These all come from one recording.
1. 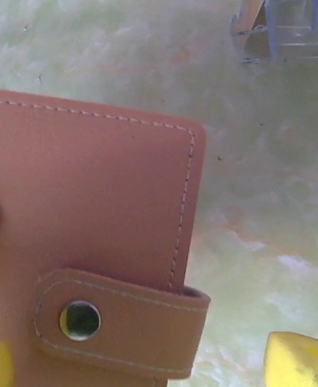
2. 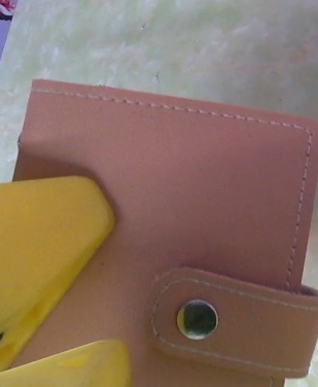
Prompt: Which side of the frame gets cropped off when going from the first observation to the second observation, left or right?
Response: right

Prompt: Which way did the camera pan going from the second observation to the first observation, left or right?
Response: right

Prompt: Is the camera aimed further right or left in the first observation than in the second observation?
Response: right

